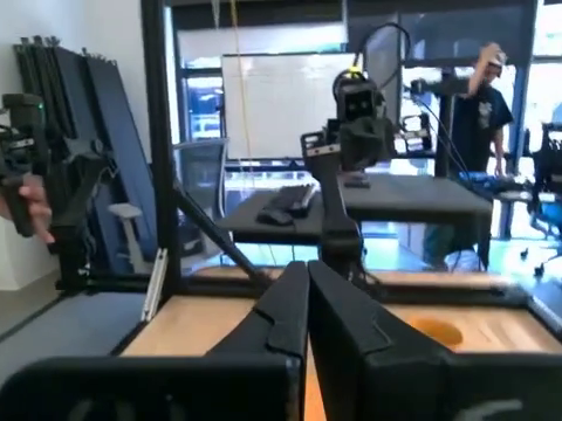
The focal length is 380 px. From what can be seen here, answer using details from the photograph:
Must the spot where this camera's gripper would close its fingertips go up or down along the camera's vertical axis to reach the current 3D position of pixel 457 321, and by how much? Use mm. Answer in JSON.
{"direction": "down", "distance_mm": 189}

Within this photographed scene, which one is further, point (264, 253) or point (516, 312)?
point (264, 253)

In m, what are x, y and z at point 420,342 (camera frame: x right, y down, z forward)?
(0.023, 0.022, 0.063)

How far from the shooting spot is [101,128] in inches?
114.94

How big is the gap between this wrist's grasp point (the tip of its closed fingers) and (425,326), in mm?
455

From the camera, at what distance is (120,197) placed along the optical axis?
117.32 inches

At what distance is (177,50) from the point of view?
139.10 inches

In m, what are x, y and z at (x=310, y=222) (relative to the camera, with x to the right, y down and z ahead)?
(0.088, 0.037, 1.141)

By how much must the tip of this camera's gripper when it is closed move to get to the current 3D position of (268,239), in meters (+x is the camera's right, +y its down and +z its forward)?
(-0.045, 0.065, 1.002)

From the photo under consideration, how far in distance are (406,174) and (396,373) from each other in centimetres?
149.5

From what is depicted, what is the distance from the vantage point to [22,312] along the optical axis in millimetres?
2536

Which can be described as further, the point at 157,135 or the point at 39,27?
the point at 39,27

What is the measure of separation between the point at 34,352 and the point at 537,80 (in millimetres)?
4229

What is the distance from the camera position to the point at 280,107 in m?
3.399

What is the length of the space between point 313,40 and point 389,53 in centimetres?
247.2

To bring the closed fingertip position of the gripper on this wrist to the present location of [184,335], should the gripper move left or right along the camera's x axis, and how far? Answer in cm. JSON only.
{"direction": "left", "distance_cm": 18.4}

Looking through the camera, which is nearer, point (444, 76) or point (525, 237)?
point (444, 76)

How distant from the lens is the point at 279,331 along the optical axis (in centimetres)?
6.6

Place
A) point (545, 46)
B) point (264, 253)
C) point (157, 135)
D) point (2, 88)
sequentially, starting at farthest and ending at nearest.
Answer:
point (545, 46), point (2, 88), point (264, 253), point (157, 135)

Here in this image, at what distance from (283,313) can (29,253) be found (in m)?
3.534

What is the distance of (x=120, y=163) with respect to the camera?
9.867ft

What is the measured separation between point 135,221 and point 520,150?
10.711 ft

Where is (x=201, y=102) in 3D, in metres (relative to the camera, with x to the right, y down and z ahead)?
(-0.747, -1.018, 3.583)

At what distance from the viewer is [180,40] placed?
350.7cm

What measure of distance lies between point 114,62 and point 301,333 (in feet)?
11.827

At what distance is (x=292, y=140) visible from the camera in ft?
11.311

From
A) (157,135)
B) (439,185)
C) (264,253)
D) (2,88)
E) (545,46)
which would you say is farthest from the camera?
(545,46)
